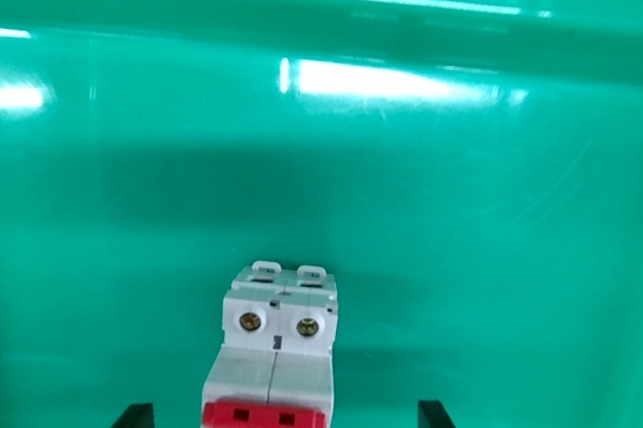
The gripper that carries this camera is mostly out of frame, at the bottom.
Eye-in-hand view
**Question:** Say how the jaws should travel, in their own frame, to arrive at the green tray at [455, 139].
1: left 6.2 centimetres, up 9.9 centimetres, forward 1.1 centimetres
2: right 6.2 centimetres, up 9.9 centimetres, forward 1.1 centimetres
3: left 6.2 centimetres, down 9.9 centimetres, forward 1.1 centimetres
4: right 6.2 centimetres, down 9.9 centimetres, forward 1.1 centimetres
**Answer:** 2: right 6.2 centimetres, up 9.9 centimetres, forward 1.1 centimetres

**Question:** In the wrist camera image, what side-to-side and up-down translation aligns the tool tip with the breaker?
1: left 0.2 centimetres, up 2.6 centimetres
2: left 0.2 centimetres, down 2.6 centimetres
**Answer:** 1: left 0.2 centimetres, up 2.6 centimetres

